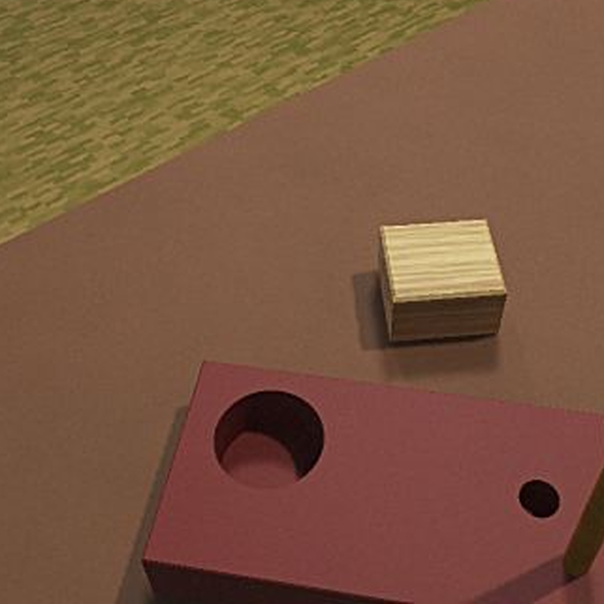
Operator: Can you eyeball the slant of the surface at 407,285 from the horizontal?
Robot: Approx. 0°.
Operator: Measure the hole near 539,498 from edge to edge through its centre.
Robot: Approx. 0.010 metres.
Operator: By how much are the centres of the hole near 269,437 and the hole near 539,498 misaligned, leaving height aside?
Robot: Approx. 0.072 metres.
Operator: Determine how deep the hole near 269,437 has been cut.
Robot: Approx. 0.018 metres.
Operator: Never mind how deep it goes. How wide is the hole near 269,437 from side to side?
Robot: Approx. 0.030 metres.
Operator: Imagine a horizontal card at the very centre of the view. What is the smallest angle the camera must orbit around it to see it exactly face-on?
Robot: Approx. 38°.
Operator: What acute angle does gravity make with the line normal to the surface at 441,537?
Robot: Approx. 0°.
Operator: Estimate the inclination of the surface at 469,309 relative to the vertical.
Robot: Approx. 0°.
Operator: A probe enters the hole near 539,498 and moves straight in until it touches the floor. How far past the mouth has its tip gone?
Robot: Approx. 0.011 metres.
